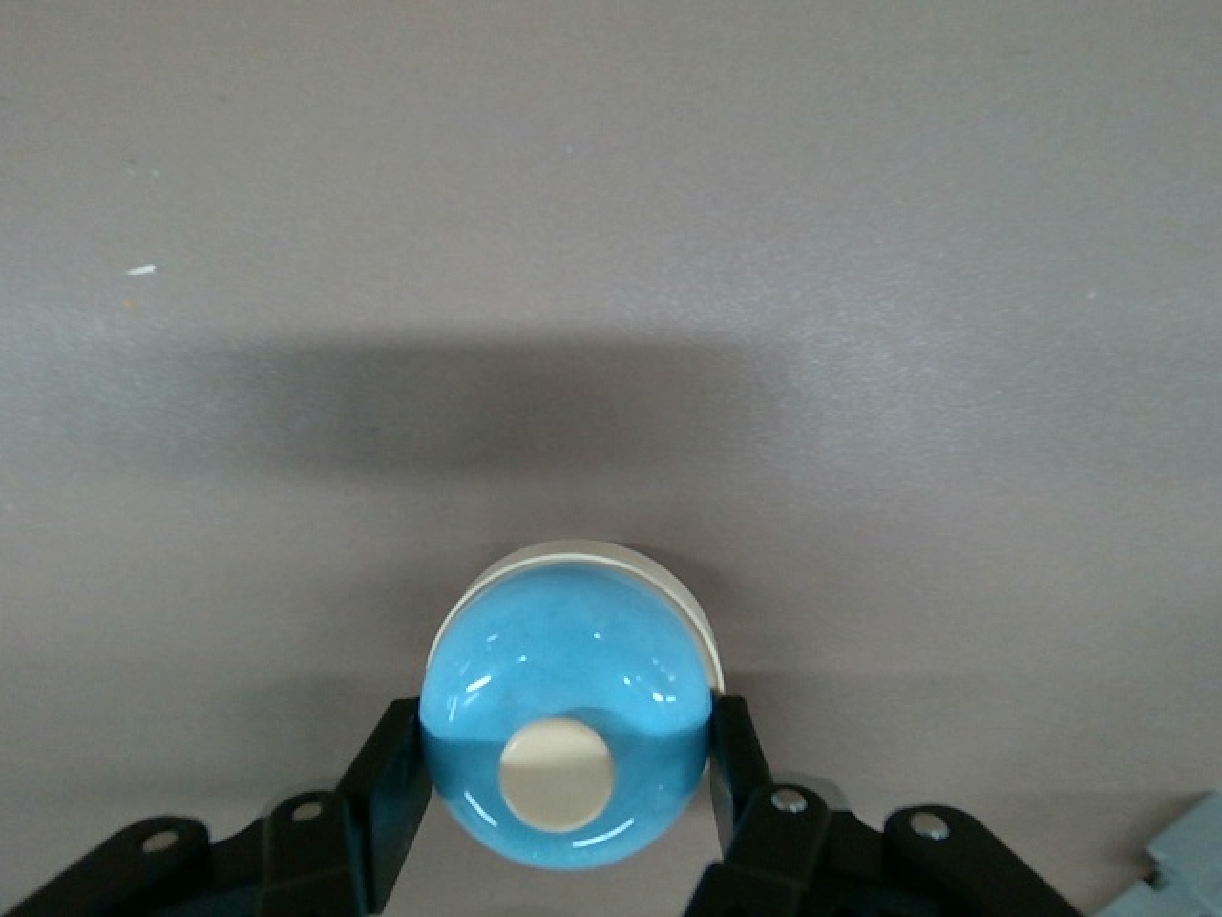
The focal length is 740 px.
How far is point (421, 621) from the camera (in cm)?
16.6
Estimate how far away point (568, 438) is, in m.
0.16
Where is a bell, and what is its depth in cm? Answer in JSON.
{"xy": [568, 734], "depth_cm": 12.2}
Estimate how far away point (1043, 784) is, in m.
0.16
